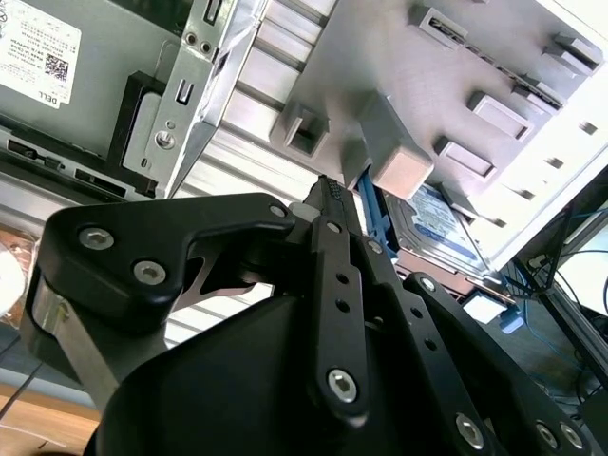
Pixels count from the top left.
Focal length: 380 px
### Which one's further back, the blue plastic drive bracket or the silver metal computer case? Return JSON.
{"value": "blue plastic drive bracket"}

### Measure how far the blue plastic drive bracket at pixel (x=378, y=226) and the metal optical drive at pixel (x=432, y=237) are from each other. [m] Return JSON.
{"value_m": 0.04}

